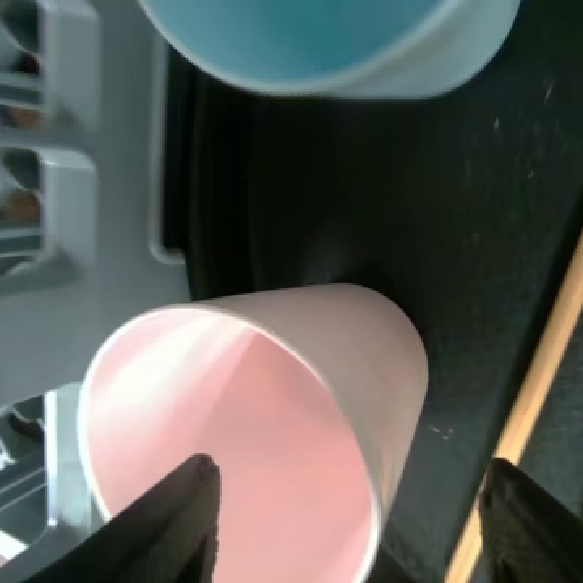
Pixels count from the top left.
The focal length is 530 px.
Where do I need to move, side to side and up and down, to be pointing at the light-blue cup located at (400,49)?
right 0.9 cm and up 7.1 cm
